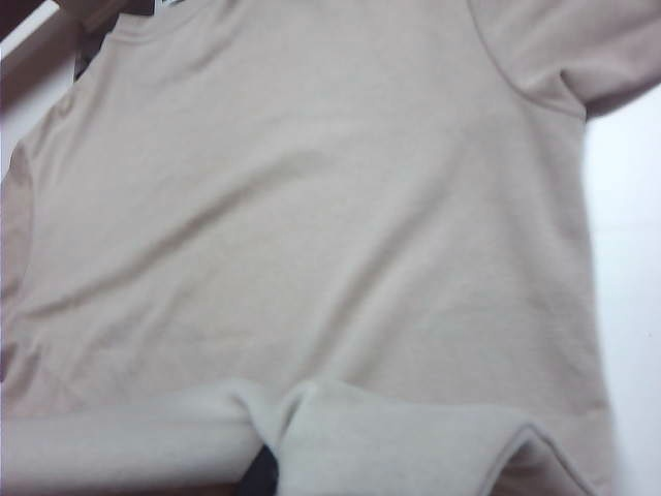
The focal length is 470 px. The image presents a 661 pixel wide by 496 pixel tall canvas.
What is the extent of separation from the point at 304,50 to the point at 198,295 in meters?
0.192

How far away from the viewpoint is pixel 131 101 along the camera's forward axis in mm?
449

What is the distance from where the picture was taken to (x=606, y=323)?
0.666ft

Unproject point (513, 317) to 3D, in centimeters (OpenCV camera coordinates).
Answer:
(8.4, 3.4, 22.3)

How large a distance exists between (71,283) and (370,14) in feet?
1.125

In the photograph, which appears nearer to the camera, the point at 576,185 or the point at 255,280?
the point at 576,185

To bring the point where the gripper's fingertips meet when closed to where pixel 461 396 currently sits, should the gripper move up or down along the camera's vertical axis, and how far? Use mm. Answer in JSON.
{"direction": "down", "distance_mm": 36}

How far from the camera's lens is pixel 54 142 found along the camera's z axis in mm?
515

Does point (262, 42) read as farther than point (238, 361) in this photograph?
Yes

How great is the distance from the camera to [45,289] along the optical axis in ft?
1.469

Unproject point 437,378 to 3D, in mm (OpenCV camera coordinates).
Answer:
(51, 67, 237)

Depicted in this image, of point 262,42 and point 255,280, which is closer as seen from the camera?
point 255,280

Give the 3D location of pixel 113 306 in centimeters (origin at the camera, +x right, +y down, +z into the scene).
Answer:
(-18.5, 5.0, 39.2)

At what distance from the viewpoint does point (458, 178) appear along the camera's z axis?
254mm

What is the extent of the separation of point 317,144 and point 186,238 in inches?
5.08

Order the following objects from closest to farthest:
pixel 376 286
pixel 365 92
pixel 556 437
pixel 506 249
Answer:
pixel 556 437 → pixel 506 249 → pixel 376 286 → pixel 365 92

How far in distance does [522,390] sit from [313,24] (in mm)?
276

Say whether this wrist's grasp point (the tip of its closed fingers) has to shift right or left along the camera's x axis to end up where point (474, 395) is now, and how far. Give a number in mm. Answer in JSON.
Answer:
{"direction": "right", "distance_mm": 75}

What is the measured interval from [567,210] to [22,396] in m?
0.477

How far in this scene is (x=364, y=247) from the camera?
276 millimetres

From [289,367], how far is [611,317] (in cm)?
17.4

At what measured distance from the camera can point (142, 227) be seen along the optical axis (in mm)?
391

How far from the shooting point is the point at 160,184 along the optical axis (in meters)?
0.393

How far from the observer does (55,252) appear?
45.5 cm

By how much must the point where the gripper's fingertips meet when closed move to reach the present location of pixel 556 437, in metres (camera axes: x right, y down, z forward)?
(0.104, 0.045, 0.108)

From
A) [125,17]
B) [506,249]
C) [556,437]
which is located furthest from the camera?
[125,17]

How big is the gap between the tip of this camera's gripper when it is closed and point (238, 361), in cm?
22.4
